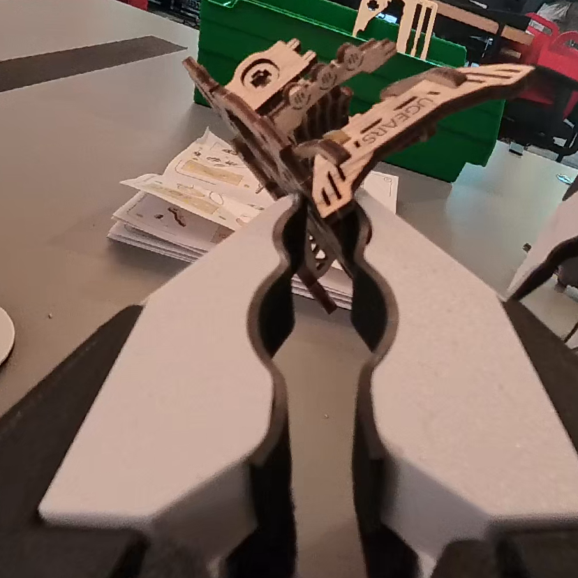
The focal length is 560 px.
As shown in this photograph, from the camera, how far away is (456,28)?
1.699 m

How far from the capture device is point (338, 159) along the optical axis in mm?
121

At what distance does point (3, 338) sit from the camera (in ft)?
0.751

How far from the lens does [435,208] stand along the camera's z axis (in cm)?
47.4

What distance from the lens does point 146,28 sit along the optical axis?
710mm
